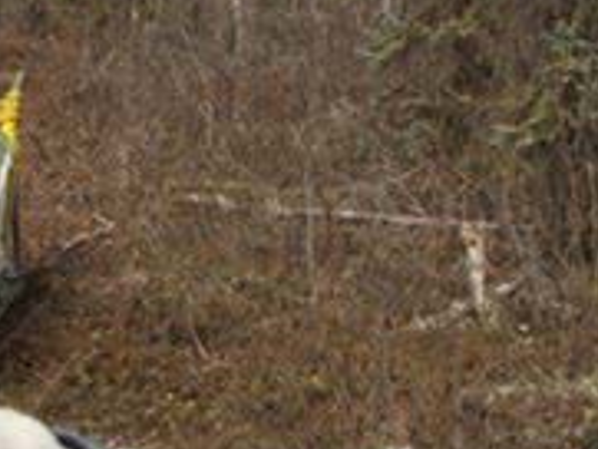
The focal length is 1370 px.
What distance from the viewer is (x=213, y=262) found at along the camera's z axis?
30.6 ft

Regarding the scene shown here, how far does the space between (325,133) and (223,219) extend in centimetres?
152

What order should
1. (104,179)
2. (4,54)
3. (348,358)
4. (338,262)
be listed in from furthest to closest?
(4,54)
(104,179)
(338,262)
(348,358)

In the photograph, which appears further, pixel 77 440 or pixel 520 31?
pixel 520 31

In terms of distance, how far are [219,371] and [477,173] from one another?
9.62 feet

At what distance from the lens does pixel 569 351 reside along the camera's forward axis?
7.84 metres

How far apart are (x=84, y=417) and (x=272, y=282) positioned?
6.59 ft

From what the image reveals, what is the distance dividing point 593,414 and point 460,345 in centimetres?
106

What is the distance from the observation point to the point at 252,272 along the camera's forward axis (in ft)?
29.6

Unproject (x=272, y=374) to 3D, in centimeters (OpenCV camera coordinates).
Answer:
(-14, 81, 746)

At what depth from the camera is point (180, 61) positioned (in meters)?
14.0

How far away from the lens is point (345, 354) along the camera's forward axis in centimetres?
769

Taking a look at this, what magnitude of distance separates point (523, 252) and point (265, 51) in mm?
5309

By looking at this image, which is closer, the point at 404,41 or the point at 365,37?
the point at 404,41

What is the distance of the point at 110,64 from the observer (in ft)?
50.0

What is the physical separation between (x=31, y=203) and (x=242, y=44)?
3.38 metres

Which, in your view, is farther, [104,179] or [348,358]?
[104,179]

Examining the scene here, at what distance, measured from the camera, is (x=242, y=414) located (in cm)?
706

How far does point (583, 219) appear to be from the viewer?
29.3ft

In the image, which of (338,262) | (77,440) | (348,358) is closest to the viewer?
(77,440)

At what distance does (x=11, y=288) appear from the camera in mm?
8034

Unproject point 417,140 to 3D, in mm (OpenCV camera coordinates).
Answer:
(806, -581, 10126)

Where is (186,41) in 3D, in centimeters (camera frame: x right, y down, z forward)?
(-116, -188, 1433)
